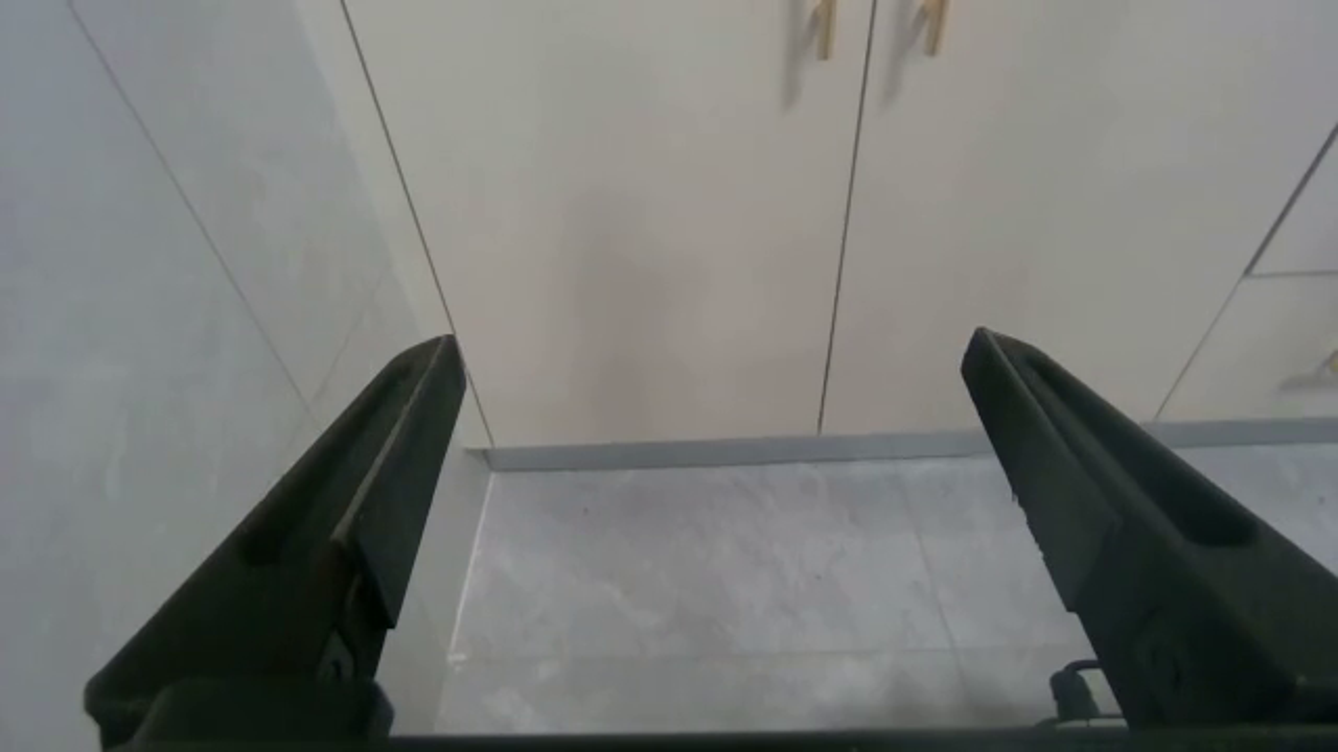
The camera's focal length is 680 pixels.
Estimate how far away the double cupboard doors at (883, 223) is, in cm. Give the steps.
True size ≈ 80.3 cm
Edge pixels: (421, 223), (1270, 223)
Size in the image = 1270 - 421 = 849 px
Distance from the camera = focal length · true size / size in the image = 680 · 80.3 / 849 = 64.3 cm
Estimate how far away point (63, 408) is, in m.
0.310
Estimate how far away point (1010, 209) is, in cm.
62.9
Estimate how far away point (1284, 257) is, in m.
0.678
